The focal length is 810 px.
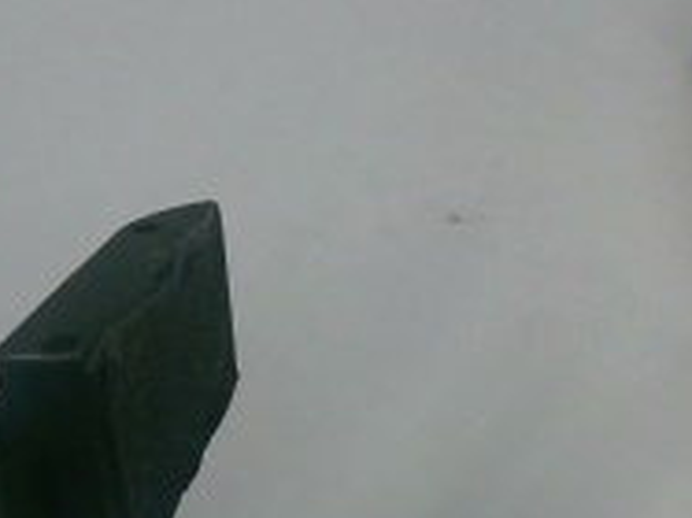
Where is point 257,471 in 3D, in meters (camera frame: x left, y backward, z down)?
(0.019, -0.182, 0.048)

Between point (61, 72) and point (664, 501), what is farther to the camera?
point (61, 72)

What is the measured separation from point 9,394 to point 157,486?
19 mm

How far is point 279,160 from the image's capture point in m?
0.240

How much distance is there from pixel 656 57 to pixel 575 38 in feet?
0.097

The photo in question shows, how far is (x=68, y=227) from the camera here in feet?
0.729

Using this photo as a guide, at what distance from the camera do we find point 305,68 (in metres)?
0.265

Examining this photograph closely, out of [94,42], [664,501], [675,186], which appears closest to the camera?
[664,501]

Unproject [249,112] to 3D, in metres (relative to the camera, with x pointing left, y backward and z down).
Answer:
(0.028, -0.252, -0.044)

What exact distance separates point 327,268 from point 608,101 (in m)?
0.117

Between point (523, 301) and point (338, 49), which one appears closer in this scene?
point (523, 301)

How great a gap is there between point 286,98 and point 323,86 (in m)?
0.013

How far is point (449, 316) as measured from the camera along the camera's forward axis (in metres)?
0.209

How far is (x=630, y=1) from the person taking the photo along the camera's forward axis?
11.73 inches

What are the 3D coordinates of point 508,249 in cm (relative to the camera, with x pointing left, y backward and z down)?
(-4.6, -22.3, -0.3)

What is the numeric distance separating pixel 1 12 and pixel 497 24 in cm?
16.4

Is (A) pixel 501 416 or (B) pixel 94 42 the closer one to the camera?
(A) pixel 501 416

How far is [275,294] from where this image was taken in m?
0.211

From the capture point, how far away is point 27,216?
0.224m

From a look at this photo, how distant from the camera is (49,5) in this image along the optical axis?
278 mm

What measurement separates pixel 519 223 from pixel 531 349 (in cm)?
4.2

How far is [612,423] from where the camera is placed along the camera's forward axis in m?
0.190

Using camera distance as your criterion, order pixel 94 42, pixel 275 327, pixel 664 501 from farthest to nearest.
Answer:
1. pixel 94 42
2. pixel 275 327
3. pixel 664 501
